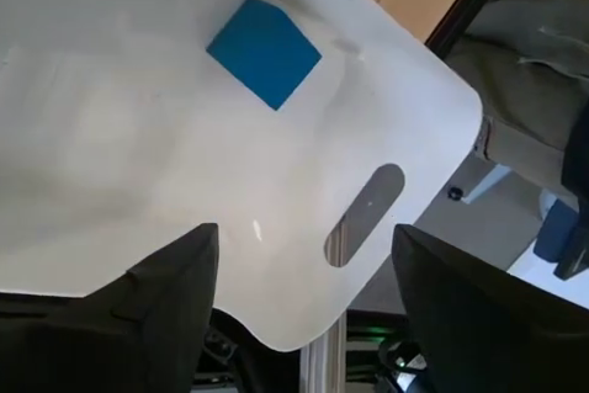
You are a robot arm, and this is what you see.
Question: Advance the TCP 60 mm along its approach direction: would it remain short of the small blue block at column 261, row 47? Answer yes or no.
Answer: yes

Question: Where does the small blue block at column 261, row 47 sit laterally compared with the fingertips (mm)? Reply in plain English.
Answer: To be in line with the small blue block at column 261, row 47, the fingertips should slide 17 mm left.

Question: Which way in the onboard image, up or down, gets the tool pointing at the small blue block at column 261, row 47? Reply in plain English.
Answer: To be aimed dead at the small blue block at column 261, row 47, I should move in my camera view up.

